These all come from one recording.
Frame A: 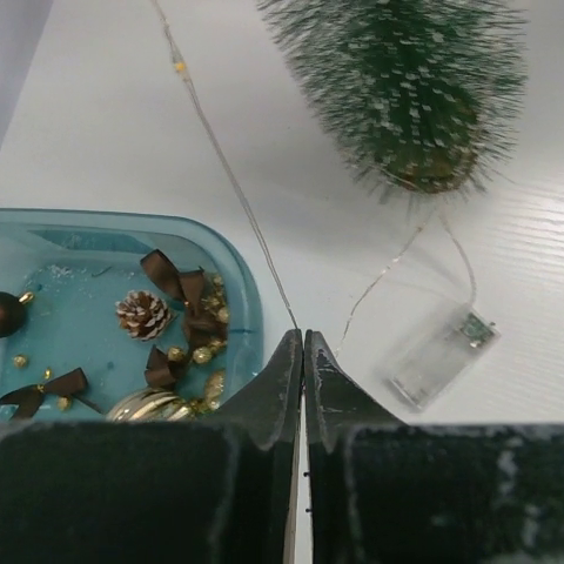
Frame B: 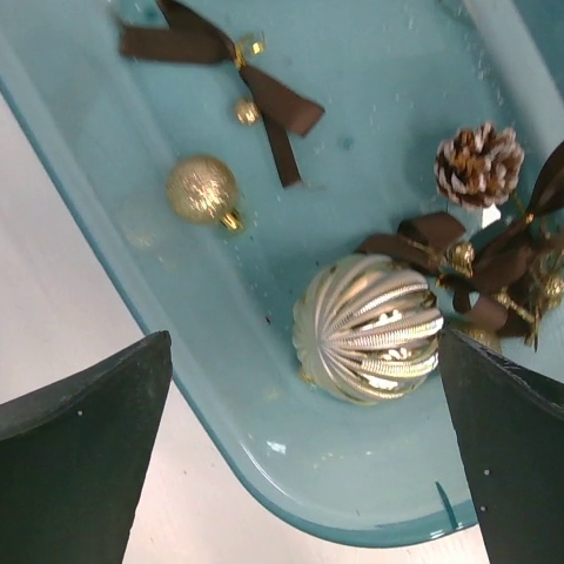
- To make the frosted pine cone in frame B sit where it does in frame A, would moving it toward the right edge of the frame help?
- no
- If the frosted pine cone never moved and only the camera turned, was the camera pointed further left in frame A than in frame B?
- no
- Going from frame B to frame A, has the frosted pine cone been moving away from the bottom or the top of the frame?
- the top
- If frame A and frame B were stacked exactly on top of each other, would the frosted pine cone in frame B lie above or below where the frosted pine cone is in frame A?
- above
